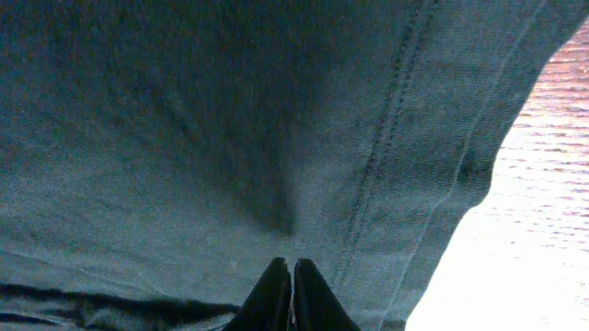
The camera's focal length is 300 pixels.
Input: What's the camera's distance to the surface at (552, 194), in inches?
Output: About 3.5 inches.
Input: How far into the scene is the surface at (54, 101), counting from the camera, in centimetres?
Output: Depth: 9.3 centimetres.
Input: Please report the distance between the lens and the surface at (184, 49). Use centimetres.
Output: Its depth is about 8.1 centimetres.
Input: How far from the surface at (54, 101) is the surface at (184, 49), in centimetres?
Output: Close to 4.9 centimetres.
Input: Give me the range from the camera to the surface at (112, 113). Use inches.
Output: Roughly 3.7 inches from the viewpoint.
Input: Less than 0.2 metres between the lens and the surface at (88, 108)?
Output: Yes.
